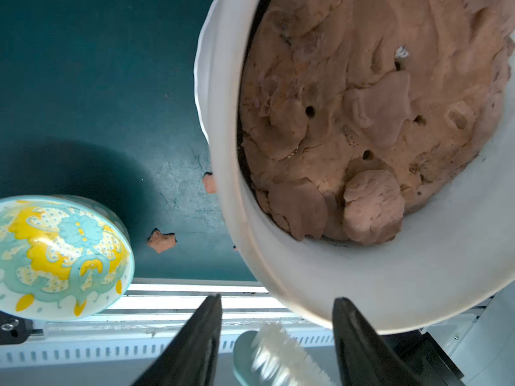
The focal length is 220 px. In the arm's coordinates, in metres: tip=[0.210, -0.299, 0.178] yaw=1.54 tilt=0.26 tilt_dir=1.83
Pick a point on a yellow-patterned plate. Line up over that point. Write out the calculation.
Yellow-patterned plate: pixel (53, 255)
Where the gripper would land: (273, 289)
Offset right in the image ≈ -0.204 m
Offset up in the image ≈ -0.065 m, ignoring height (the point only appears above the landing spot because of the viewpoint)
Image right, in the arm's axes = (cos(yaw), sin(yaw)) = (cos(1.54), sin(1.54)) = (0.031, 1.000)
Image up, in the arm's axes = (-sin(yaw), cos(yaw)) = (-1.000, 0.031)
Move = offset right · image right + offset up · image up = -0.204 · (0.031, 1.000) + (-0.065) · (-1.000, 0.031) = (0.059, -0.206) m
Target = tip + move = (0.210, -0.299) + (0.059, -0.206) = (0.269, -0.505) m
Distance to move = √(0.059² + (-0.206)²) = 0.214 m
Lined up to begin with (within 0.02 m)? 0.214 ≥ 0.02, so no
